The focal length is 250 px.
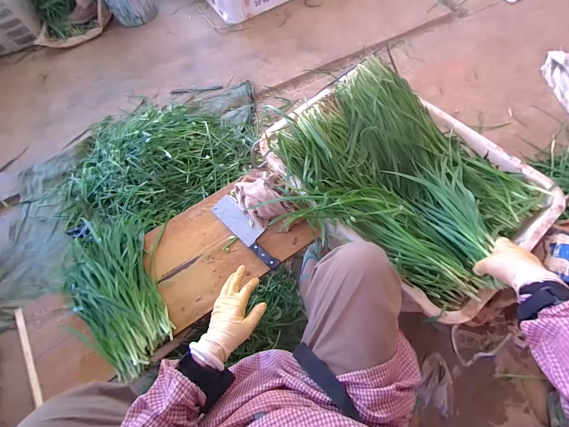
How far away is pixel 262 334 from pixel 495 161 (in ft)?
2.584

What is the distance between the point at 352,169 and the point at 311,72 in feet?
3.006

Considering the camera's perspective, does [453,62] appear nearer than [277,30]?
Yes

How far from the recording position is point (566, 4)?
1395mm

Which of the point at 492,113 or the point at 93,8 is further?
the point at 93,8

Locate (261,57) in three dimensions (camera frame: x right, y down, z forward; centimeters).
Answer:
(-12.4, -84.0, 136.9)

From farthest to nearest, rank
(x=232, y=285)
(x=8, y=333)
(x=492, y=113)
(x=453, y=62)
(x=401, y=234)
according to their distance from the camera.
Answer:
(x=453, y=62) > (x=492, y=113) > (x=8, y=333) > (x=401, y=234) > (x=232, y=285)

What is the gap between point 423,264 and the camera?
1.794 ft

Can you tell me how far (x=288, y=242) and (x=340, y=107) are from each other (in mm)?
405

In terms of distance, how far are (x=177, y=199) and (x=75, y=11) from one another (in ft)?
4.682

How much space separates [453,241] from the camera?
0.572 metres

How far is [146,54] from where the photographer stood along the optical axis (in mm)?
1364

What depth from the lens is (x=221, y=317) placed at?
0.477 meters

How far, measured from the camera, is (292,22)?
58.26 inches

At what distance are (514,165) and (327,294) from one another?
60.3 centimetres

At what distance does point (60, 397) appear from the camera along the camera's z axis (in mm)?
456

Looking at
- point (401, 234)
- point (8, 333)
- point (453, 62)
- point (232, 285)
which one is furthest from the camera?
point (453, 62)

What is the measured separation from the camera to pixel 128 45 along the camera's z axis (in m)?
1.397

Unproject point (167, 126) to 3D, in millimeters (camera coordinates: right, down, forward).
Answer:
(-487, -361, 1052)

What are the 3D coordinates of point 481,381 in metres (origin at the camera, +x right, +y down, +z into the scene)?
(0.593, 0.508, 0.766)

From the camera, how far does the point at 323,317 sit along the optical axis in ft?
1.559

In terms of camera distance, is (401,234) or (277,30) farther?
(277,30)

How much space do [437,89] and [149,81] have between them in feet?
4.575
